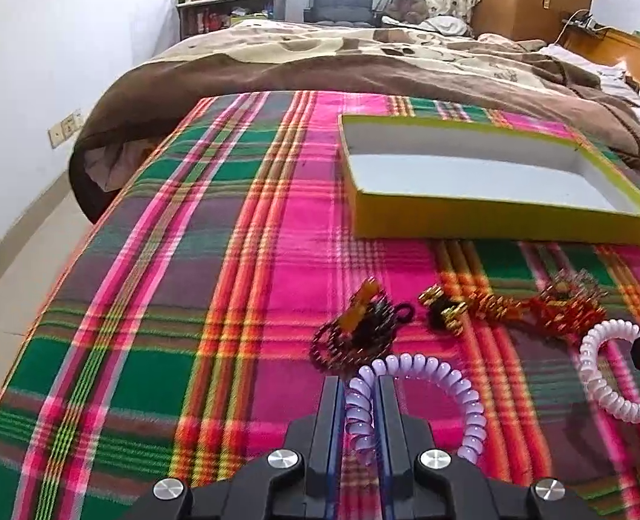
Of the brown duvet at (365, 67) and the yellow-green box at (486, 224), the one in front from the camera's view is the yellow-green box.
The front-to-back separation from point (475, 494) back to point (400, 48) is 0.989 metres.
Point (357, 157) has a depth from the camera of 0.324 metres.
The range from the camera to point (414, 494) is 0.066 metres.
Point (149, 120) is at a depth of 0.734 metres.
